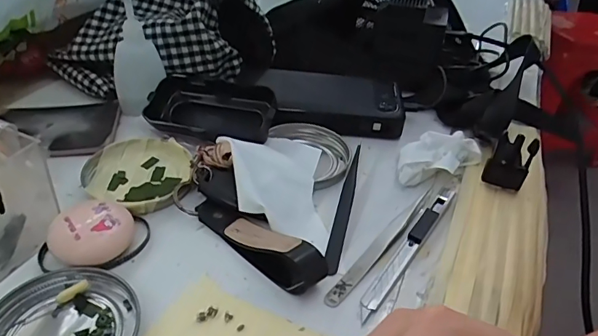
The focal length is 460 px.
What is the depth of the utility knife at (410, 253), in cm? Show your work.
Edge pixels: (454, 190), (361, 321)
True span across the line of sight ≈ 10.9 cm
Span in the image = √((454 − 361)² + (321 − 190)²) = 161 px
Distance = focal length × true span ÷ span in the image = 460 × 10.9 ÷ 161 = 31.1 cm
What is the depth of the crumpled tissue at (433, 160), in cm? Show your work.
Edge pixels: (397, 170), (479, 145)
True span across the line of sight ≈ 7.0 cm
Span in the image = √((479 − 397)² + (170 − 145)²) = 86 px
Distance = focal length × true span ÷ span in the image = 460 × 7.0 ÷ 86 = 37.4 cm
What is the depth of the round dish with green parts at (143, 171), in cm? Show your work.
Edge pixels: (80, 176), (191, 176)
True span across the line of sight ≈ 8.4 cm
Span in the image = 191 − 80 = 111 px
Distance = focal length × true span ÷ span in the image = 460 × 8.4 ÷ 111 = 34.8 cm
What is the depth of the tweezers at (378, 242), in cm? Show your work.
Edge pixels: (429, 190), (327, 305)
True span across the line of sight ≈ 10.1 cm
Span in the image = √((429 − 327)² + (305 − 190)²) = 154 px
Distance = focal length × true span ÷ span in the image = 460 × 10.1 ÷ 154 = 30.2 cm
